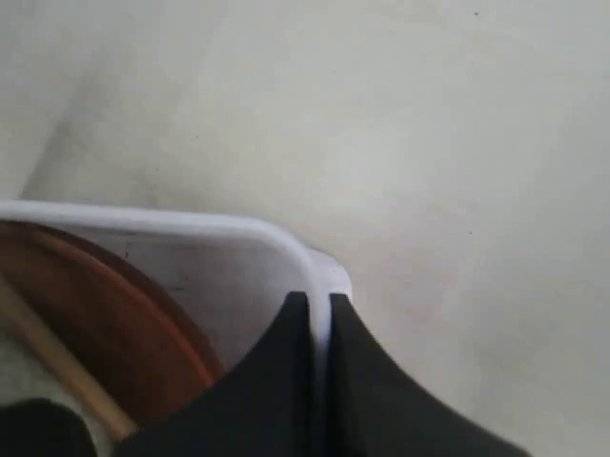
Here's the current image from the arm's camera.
Pixel x=607, y=37 is how far from the camera?
A. 16.7 cm
B. 31.2 cm
A. 16.7 cm
Checking: how far is pixel x=553, y=354 from my camera right now?
A. 23.7 cm
B. 16.4 cm
C. 11.4 cm
D. 7.9 cm
B. 16.4 cm
Work out how far pixel x=65, y=79 is from the camera's viewpoint.
A. 51.1 cm
B. 24.2 cm
B. 24.2 cm
Between pixel x=268, y=346 and pixel x=331, y=226, which is further from where the shot was taken?
A. pixel x=331, y=226
B. pixel x=268, y=346
A. pixel x=331, y=226
I'm wondering how far pixel x=331, y=226 is from pixel x=553, y=354.
A. 9.1 cm
B. 4.7 cm
C. 2.4 cm
D. 17.7 cm
A. 9.1 cm
Measure how far pixel x=65, y=79 and pixel x=268, y=346 are from each other.
A. 6.3 cm
B. 11.6 cm
C. 3.4 cm
D. 21.3 cm
D. 21.3 cm
